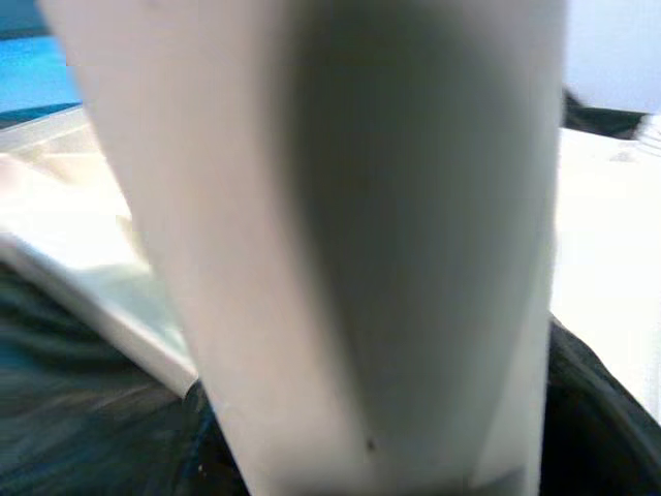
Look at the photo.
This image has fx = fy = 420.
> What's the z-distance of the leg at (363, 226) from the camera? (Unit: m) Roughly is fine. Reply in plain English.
The z-distance from the camera to the leg at (363, 226) is 0.05m.
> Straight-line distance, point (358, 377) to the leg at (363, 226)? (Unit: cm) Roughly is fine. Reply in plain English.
Measured in 3D, the distance from point (358, 377) to the leg at (363, 226) is 2cm.
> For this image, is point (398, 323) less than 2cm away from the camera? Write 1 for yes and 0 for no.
0
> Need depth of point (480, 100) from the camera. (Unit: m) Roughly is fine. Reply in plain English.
Point (480, 100) sits 0.06m from the camera.
